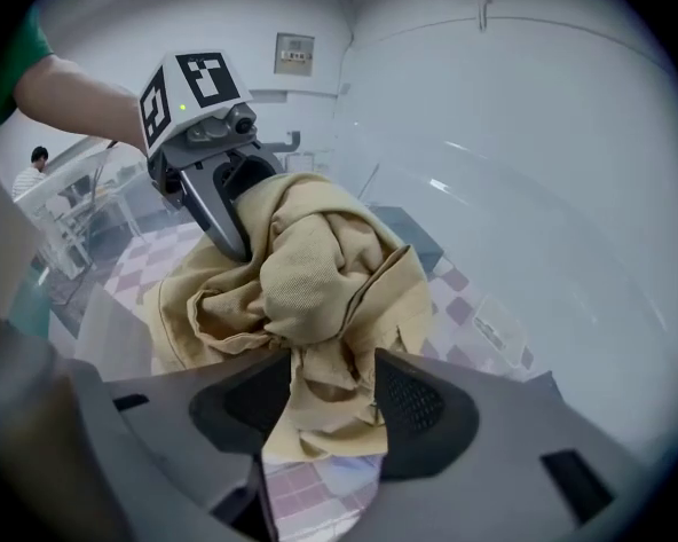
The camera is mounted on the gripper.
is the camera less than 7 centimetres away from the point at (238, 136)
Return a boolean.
False

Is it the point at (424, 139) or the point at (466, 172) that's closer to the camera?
The point at (466, 172).

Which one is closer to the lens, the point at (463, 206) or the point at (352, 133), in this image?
The point at (463, 206).

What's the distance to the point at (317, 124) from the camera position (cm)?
193.6 centimetres.

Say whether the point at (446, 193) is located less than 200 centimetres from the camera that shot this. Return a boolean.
True

